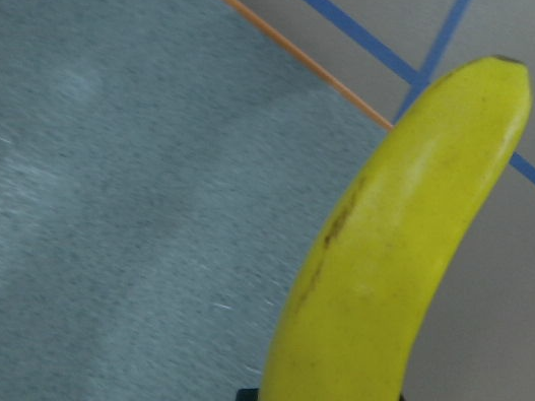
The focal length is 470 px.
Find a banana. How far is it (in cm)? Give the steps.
Pixel: (381, 254)
Opposite edges: (336, 205), (450, 259)
Span in the image = sqrt((450 - 336)^2 + (259 - 205)^2) = 126 px
Real span ≈ 2.9 cm
Distance from the camera = focal length * real span / span in the image = 470 * 2.9 / 126 = 10.8 cm
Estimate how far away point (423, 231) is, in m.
0.11
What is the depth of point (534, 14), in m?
0.34
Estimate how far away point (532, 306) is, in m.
0.36
